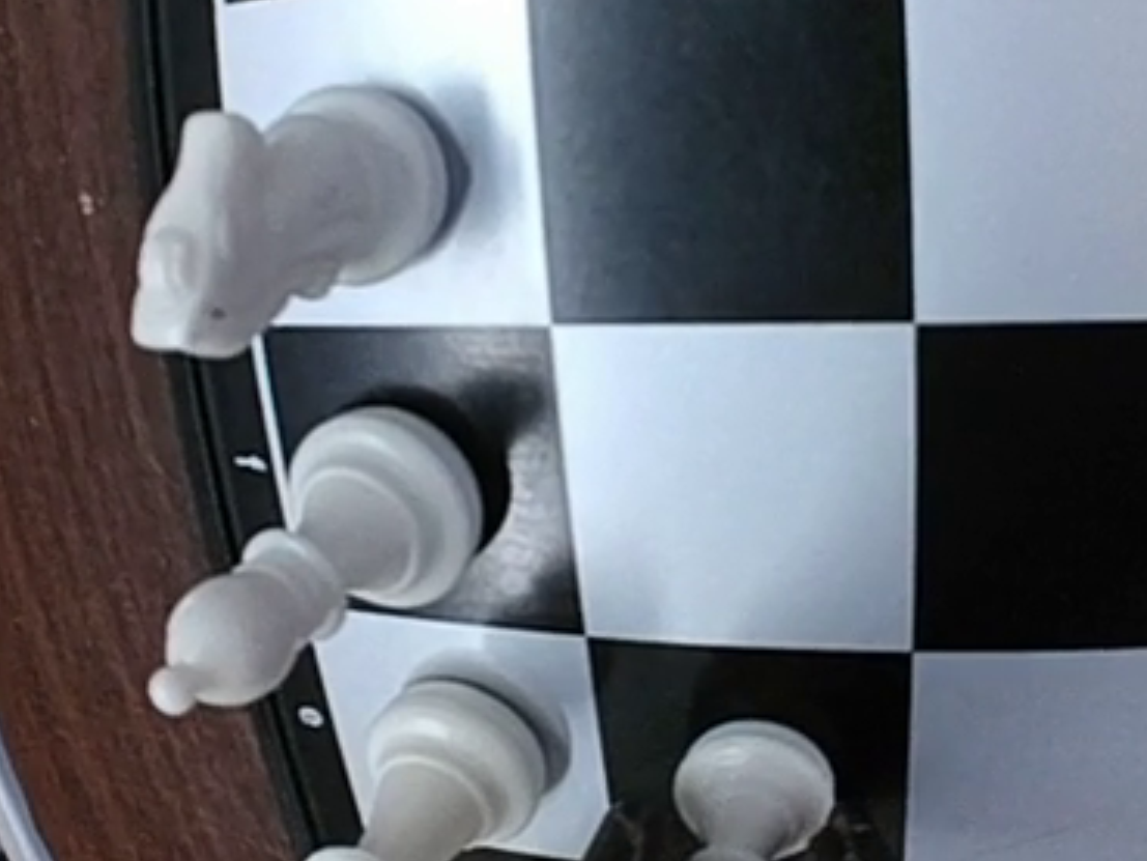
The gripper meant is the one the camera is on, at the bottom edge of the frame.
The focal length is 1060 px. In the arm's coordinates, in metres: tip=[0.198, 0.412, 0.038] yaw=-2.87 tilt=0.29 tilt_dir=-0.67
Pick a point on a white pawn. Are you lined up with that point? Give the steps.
White pawn: at (747, 781)
Where the gripper would land: (738, 845)
Error right in the image ≈ 0.001 m
Error up in the image ≈ 0.008 m
Image right, in the arm's axes = (cos(yaw), sin(yaw)) = (cos(-2.87), sin(-2.87)) = (-0.963, -0.268)
Image up, in the arm's axes = (-sin(yaw), cos(yaw)) = (0.268, -0.963)
Move = error right × image right + error up × image up = 0.001 × (-0.963, -0.268) + 0.008 × (0.268, -0.963) = (0.001, -0.008) m
Target = tip + move = (0.198, 0.412) + (0.001, -0.008) = (0.199, 0.404) m
Distance to move = √(0.001² + (-0.008)²) = 0.008 m
Lined up (within 0.02 m)? 0.008 < 0.02, so yes
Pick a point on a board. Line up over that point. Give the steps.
Board: at (1083, 135)
Where the gripper would land: (738, 845)
Error right in the image ≈ 0.028 m
Error up in the image ≈ 0.067 m
Image right, in the arm's axes = (cos(yaw), sin(yaw)) = (cos(-2.87), sin(-2.87)) = (-0.963, -0.268)
Image up, in the arm's axes = (-sin(yaw), cos(yaw)) = (0.268, -0.963)
Move = error right × image right + error up × image up = 0.028 × (-0.963, -0.268) + 0.067 × (0.268, -0.963) = (-0.009, -0.072) m
Target = tip + move = (0.198, 0.412) + (-0.009, -0.072) = (0.189, 0.340) m
Distance to move = √((-0.009)² + (-0.072)²) = 0.073 m
Already lined up (within 0.02 m)? 0.073 ≥ 0.02, so no
